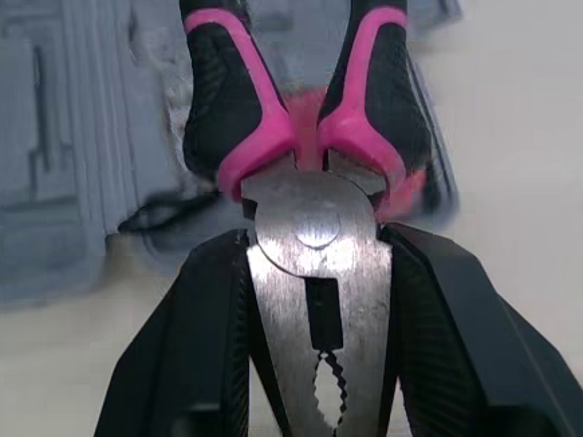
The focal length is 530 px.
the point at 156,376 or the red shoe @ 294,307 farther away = Not found
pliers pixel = 318,229
